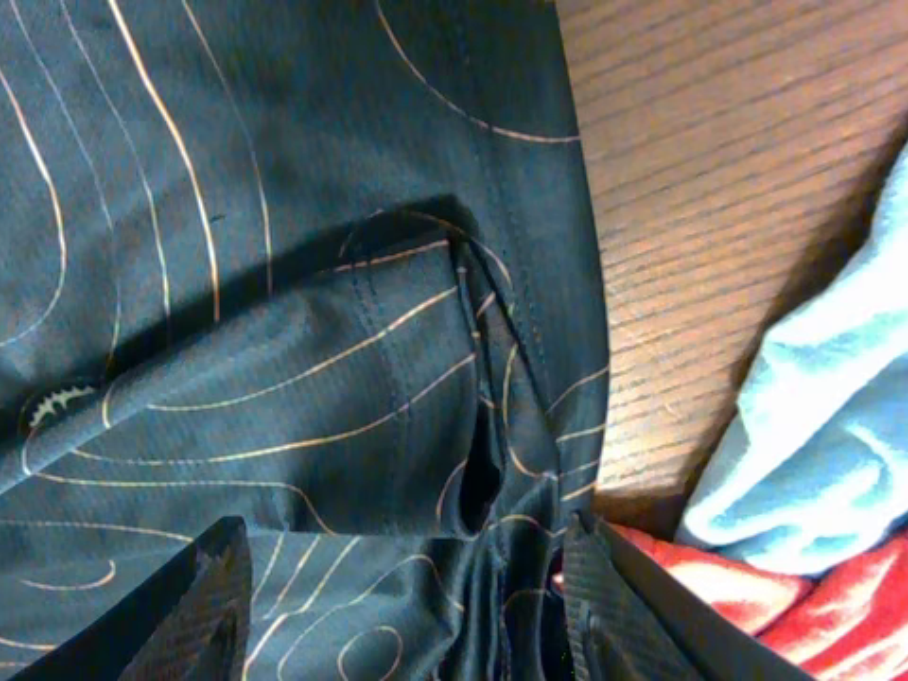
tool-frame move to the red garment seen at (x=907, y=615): right 4.8 inches, then down 2.0 inches, then forward 1.3 inches
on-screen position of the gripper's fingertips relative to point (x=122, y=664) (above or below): above
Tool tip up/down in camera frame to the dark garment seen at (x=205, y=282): up
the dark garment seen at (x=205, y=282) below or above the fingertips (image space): above
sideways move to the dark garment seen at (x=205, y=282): left 1.7 inches
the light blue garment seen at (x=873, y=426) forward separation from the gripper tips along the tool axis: 1.8 inches
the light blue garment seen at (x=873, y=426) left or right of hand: right
